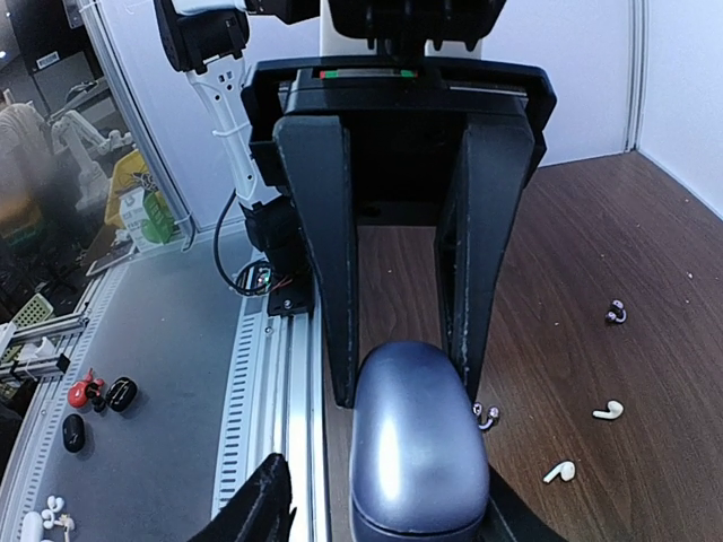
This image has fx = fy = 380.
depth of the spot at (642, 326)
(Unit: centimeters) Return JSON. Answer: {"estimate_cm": 38.1}
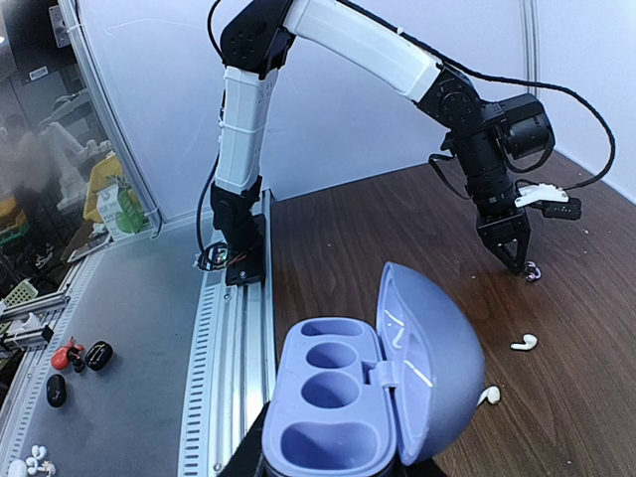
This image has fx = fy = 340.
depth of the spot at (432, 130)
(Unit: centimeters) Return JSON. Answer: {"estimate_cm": 76.9}
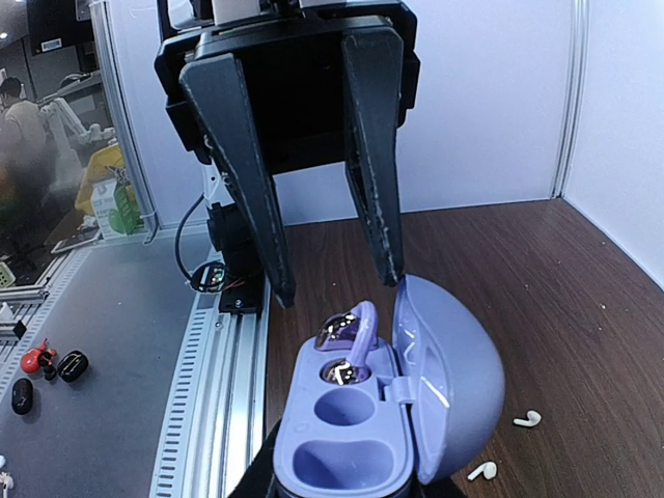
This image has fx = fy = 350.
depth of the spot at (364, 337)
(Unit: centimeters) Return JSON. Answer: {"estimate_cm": 8.8}
